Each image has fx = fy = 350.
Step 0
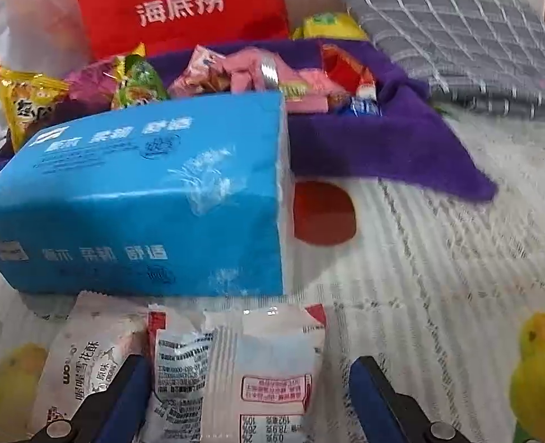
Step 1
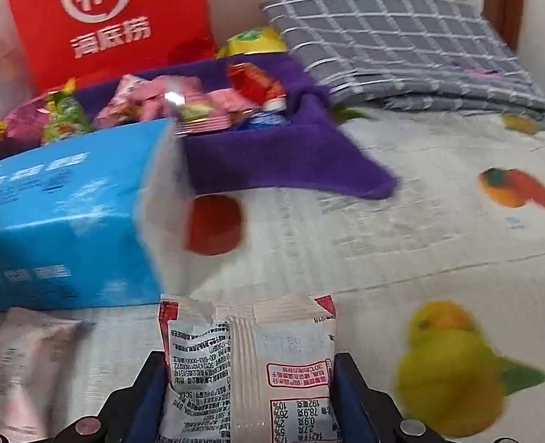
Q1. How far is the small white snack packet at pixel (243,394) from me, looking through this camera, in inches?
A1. 3.6 inches, roughly.

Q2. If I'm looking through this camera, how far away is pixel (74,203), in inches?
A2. Approximately 4.9 inches.

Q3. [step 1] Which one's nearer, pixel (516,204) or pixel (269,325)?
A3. Pixel (269,325) is in front.

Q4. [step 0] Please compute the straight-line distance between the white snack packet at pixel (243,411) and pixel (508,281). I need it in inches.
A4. It's about 5.5 inches.

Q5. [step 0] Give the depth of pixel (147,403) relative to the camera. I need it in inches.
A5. Roughly 3.6 inches from the viewpoint.

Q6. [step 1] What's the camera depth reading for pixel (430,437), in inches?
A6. The depth is 2.5 inches.

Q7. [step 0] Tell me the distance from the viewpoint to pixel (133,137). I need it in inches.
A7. 5.4 inches or so.

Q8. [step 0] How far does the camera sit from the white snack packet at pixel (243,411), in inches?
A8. 3.4 inches, roughly.

